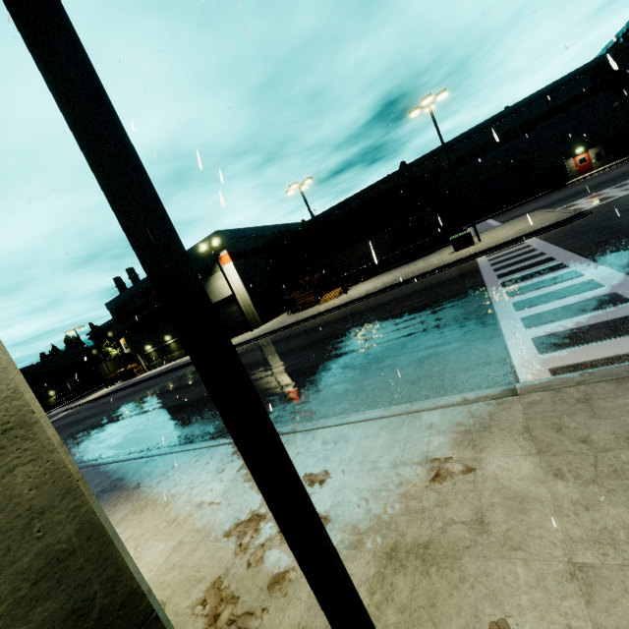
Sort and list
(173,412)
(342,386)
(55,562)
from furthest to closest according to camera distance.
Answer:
(173,412) → (342,386) → (55,562)

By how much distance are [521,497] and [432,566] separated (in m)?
1.13

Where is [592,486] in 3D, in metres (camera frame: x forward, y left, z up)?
(2.95, -2.61, -1.62)

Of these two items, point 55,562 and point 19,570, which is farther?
point 55,562

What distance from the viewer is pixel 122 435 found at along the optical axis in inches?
576

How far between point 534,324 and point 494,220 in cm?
3284

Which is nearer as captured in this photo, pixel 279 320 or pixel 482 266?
pixel 482 266

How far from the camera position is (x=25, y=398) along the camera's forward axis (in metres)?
1.59

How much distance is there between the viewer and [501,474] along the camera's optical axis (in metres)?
3.51

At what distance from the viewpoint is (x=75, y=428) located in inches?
928

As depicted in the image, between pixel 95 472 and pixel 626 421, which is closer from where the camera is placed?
pixel 626 421

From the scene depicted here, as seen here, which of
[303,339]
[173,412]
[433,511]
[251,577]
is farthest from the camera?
[303,339]

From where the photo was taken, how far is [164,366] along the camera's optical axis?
40125 millimetres

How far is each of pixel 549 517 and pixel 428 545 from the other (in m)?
1.13

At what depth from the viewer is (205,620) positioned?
339cm

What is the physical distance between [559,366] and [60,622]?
662 cm

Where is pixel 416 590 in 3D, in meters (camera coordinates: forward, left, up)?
(2.78, -0.90, -2.43)

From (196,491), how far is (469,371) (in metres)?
5.96

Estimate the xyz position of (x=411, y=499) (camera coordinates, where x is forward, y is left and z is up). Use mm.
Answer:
(3719, -1145, -2191)

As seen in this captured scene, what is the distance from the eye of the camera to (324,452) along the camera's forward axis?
17.9 feet

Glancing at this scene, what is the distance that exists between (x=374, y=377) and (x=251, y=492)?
4.20 metres

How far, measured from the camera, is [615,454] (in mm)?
3150

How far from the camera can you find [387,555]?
10.5ft
